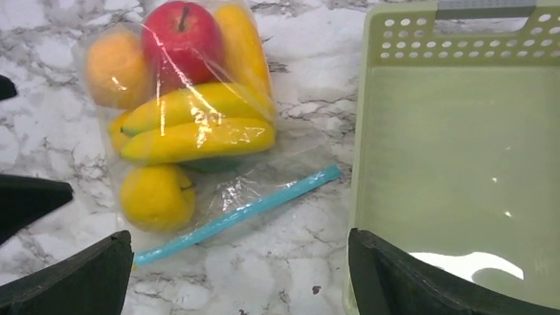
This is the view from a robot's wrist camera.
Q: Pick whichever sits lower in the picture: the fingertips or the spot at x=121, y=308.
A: the spot at x=121, y=308
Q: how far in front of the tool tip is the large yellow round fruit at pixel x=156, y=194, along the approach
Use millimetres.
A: approximately 153 millimetres
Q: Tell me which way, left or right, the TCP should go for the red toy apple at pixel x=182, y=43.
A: left
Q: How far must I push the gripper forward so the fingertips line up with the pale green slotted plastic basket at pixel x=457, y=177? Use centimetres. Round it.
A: approximately 17 centimetres
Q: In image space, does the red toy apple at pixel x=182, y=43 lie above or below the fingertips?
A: above
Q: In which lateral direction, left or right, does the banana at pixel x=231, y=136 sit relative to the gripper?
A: left
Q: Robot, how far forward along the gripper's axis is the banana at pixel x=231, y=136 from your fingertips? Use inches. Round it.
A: approximately 7 inches
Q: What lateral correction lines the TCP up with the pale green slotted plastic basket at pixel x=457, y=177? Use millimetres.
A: right 209 millimetres
